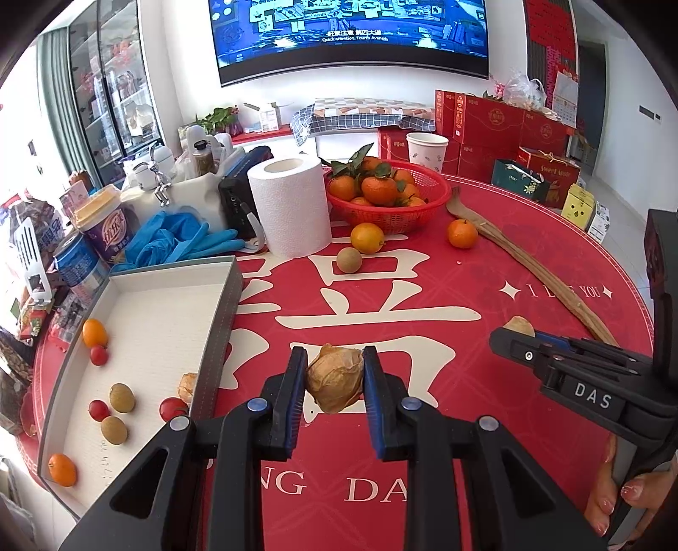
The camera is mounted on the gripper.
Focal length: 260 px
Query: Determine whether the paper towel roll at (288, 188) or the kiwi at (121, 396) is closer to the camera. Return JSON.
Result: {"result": "kiwi"}
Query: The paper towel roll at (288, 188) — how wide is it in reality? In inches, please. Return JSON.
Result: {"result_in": 2.9}
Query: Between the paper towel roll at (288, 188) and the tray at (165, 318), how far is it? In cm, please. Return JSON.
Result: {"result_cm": 19.1}
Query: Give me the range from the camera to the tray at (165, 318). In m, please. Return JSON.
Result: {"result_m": 0.243}
